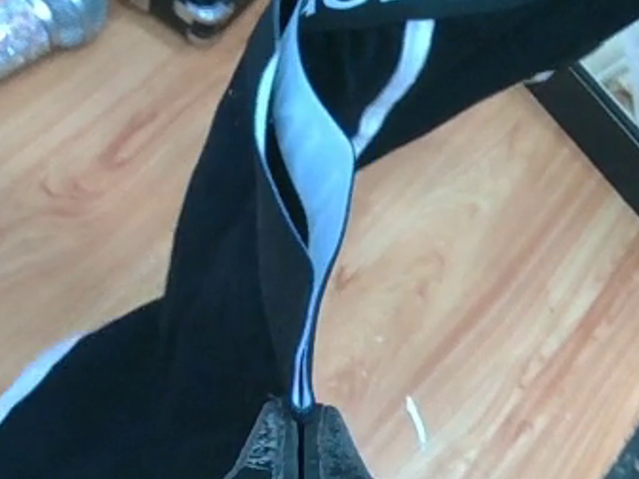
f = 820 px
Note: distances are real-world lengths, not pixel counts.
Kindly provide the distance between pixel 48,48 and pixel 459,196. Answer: 281mm
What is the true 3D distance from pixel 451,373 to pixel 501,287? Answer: 72mm
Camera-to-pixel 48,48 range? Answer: 519mm
